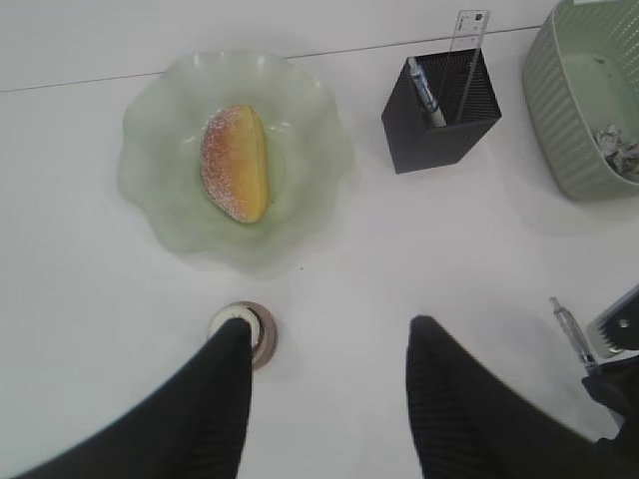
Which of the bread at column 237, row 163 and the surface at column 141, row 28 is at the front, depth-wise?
bread at column 237, row 163
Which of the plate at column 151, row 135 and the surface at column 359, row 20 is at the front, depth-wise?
plate at column 151, row 135
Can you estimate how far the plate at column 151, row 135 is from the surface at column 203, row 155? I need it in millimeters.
61
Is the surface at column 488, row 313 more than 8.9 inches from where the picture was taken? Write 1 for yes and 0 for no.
1
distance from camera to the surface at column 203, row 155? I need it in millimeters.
460
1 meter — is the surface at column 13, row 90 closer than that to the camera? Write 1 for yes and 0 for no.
1
